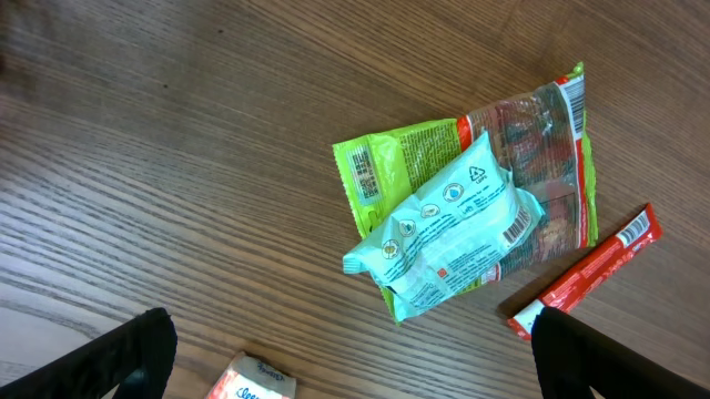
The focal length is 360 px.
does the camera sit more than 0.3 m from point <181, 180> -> no
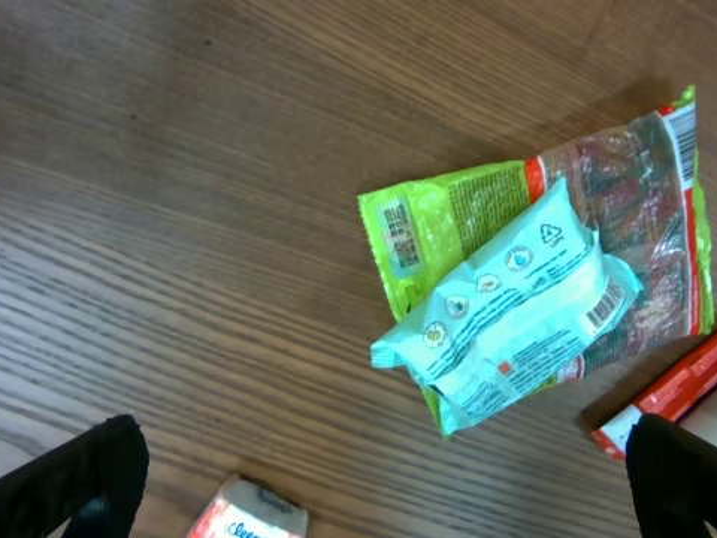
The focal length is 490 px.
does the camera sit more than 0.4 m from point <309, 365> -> no
